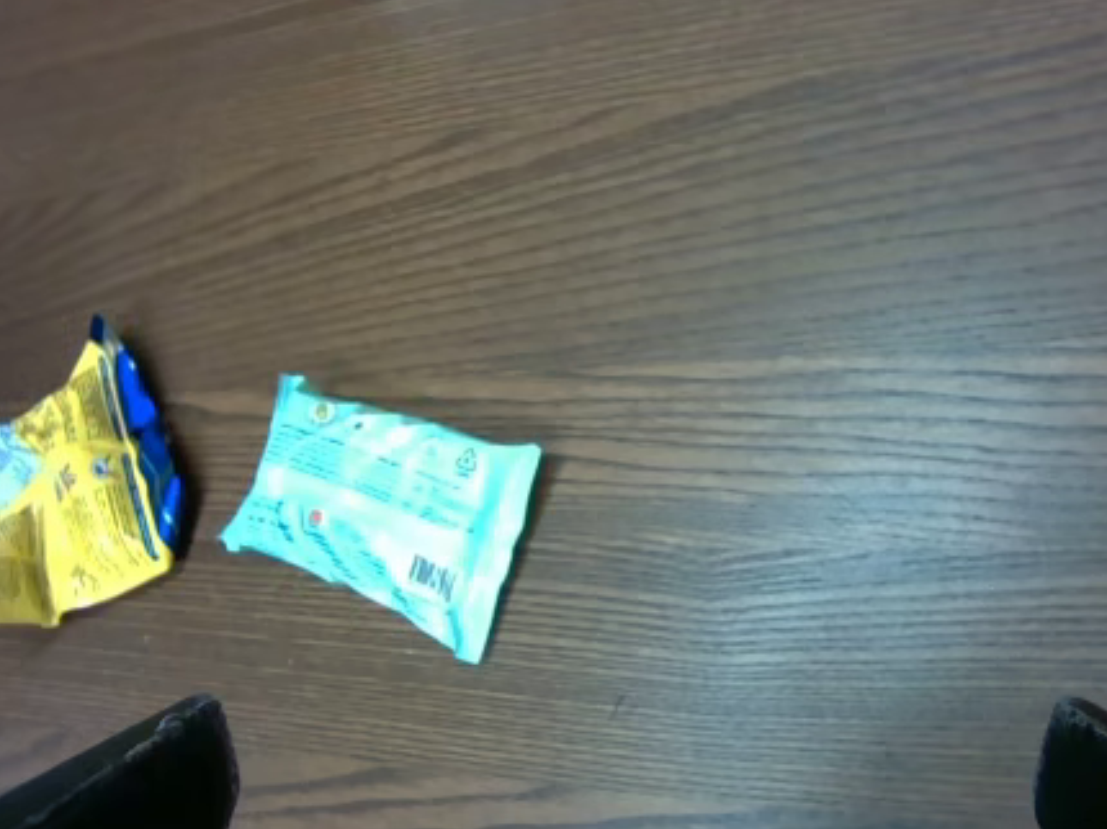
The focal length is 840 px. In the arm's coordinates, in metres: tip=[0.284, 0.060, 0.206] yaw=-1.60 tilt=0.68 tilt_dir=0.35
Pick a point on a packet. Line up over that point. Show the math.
Packet: at (384, 505)
Spot straight below the gripper: (806, 651)
Gap right in the picture ≈ -0.164 m
Gap up in the picture ≈ 0.054 m
Picture right, in the arm's axes = (cos(yaw), sin(yaw)) = (cos(-1.60), sin(-1.60)) = (-0.029, -1.000)
Picture up, in the arm's axes = (-sin(yaw), cos(yaw)) = (1.000, -0.029)
Move = gap right · picture right + gap up · picture up = -0.164 · (-0.029, -1.000) + 0.054 · (1.000, -0.029) = (0.059, 0.162) m
Goal = tip + move = (0.284, 0.060) + (0.059, 0.162) = (0.343, 0.222) m
Length of the move = √(0.059² + 0.162²) = 0.172 m
Lined up to begin with (within 0.02 m)? 0.172 ≥ 0.02, so no
